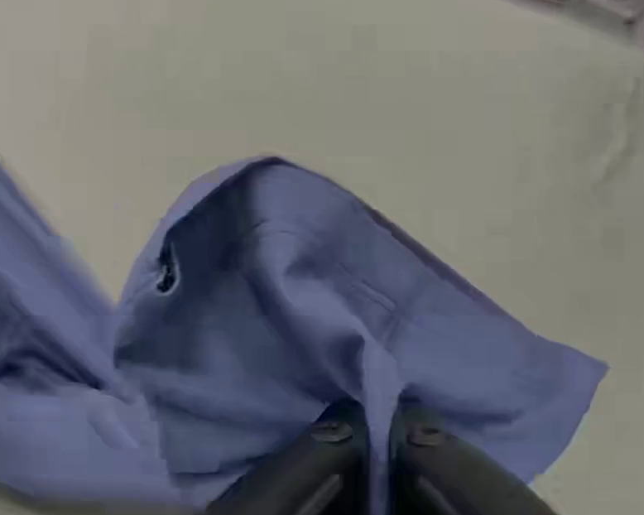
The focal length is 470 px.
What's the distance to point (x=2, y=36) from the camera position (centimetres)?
70 cm.
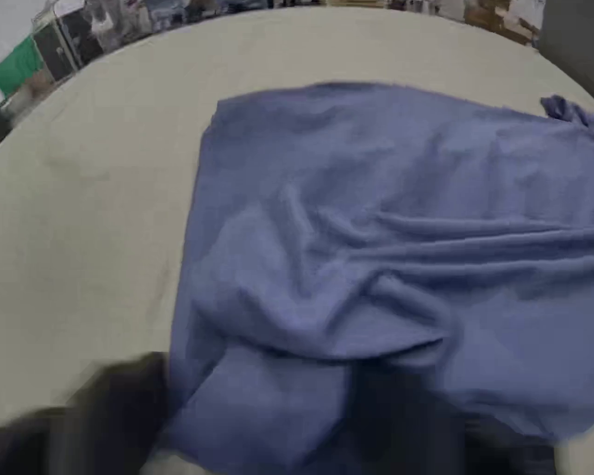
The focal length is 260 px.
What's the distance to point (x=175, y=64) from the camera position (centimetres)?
43 cm.
